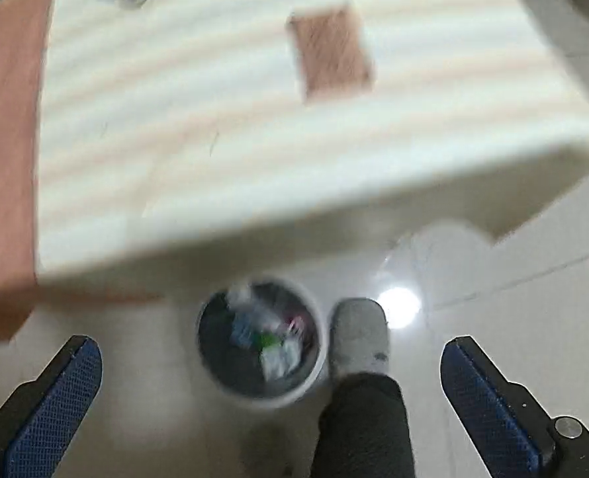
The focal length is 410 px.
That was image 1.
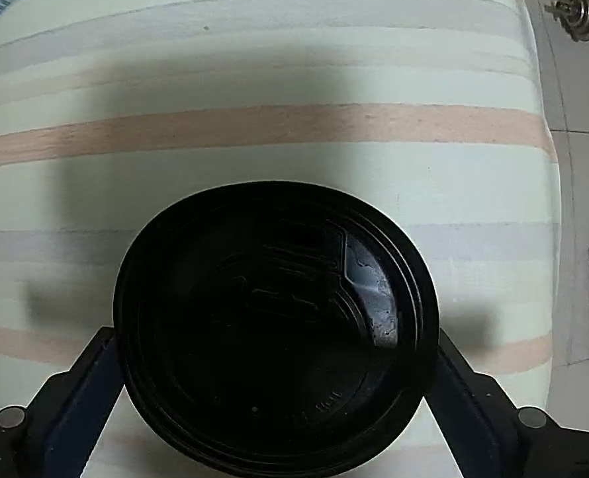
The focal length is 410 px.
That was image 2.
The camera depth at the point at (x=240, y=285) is 3.9 inches.
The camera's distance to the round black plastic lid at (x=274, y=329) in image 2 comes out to 3.9 inches.
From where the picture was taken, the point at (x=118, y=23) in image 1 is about 11.8 inches away.
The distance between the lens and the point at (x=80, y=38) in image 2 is 5.1 inches.
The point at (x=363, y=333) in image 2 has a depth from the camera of 3.9 inches.
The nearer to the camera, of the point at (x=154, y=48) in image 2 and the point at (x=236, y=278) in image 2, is the point at (x=236, y=278) in image 2.
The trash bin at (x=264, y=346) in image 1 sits 32.0 inches from the camera.
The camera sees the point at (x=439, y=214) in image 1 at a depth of 13.7 inches.
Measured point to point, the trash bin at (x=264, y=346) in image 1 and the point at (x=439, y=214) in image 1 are 21.9 inches apart.
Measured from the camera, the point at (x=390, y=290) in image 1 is 36.9 inches away.
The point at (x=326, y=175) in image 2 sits 5.1 inches from the camera.
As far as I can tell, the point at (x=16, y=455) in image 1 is 2.4 inches from the camera.
